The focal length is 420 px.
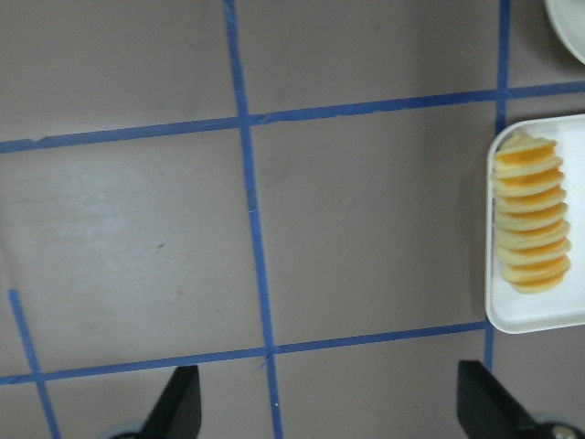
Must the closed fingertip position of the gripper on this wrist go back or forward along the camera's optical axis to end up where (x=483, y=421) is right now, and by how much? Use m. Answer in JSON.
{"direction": "back", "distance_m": 0.035}

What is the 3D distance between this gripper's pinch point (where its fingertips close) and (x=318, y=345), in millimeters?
306

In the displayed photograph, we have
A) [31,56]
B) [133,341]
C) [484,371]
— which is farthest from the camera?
[133,341]

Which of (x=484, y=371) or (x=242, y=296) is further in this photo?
(x=242, y=296)

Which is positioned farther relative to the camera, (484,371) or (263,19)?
(263,19)

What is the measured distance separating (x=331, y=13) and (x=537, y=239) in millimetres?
273

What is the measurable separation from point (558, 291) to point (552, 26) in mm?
266

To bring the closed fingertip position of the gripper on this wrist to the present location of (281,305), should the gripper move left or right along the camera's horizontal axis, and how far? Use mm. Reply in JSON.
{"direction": "left", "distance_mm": 29}

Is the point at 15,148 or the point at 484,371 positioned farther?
the point at 15,148

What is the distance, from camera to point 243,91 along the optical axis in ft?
1.247

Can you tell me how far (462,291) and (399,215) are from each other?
111 mm

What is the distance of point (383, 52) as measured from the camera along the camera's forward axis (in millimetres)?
377

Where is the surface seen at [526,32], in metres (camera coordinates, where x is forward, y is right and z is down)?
(0.378, 0.206, -0.166)

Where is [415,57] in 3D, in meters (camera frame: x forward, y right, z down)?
(0.379, 0.105, -0.143)

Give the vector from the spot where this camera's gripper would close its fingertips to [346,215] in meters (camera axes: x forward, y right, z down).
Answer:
(0.257, 0.037, -0.061)

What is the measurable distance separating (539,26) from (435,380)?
14.72 inches

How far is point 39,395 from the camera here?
45.5cm

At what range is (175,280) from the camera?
0.426 m

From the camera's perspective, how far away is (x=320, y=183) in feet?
1.333

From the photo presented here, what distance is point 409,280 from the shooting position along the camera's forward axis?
1.439 feet

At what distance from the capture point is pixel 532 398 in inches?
19.25

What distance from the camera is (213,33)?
0.365m

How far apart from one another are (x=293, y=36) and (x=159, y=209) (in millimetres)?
202

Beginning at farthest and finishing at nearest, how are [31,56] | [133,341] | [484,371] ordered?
[133,341], [31,56], [484,371]

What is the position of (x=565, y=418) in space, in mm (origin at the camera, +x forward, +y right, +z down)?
(500, 319, 241)

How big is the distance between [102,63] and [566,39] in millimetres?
397

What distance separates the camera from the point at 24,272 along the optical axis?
0.415 metres
